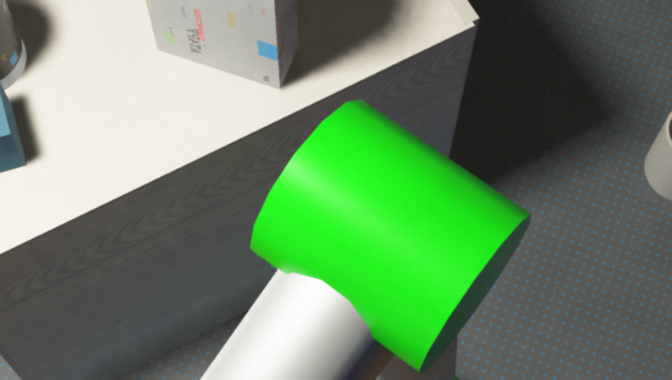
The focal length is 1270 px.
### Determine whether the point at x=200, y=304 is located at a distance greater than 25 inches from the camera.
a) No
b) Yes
b

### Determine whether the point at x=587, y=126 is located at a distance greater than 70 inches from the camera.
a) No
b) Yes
a

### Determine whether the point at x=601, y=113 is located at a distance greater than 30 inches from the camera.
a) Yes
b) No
a

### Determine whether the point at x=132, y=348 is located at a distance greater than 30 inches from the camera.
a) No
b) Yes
b

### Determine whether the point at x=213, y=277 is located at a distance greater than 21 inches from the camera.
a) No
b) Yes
b

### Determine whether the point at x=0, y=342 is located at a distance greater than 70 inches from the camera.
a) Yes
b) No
b

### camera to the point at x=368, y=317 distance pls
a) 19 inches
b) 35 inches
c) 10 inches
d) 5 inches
a

